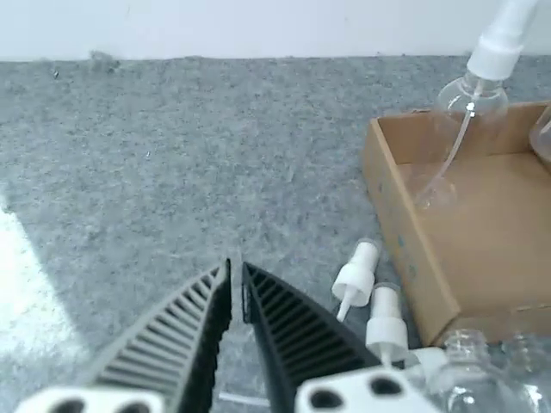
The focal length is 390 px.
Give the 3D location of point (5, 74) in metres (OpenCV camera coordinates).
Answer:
(-0.282, -0.141, 0.405)

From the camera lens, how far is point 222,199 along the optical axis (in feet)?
0.973

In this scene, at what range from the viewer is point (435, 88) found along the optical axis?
0.384m

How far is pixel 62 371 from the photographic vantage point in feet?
0.715

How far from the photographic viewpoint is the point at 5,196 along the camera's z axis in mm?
300

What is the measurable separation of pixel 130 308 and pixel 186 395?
0.182 metres

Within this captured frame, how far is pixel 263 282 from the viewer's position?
0.380 feet

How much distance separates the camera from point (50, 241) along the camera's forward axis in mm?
274

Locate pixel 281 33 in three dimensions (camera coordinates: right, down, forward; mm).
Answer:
(7, -182, 406)

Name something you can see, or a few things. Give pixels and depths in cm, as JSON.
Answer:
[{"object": "white wall", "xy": [259, 26], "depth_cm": 39.9}]

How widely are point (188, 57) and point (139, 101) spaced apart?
0.086 m

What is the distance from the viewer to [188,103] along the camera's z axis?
1.220ft

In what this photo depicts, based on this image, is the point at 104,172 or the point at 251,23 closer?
the point at 104,172

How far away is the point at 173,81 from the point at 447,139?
273mm

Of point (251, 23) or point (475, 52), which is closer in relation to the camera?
point (475, 52)

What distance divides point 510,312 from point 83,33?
443mm

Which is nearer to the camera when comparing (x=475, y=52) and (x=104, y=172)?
(x=475, y=52)

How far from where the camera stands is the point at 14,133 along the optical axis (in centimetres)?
34.7
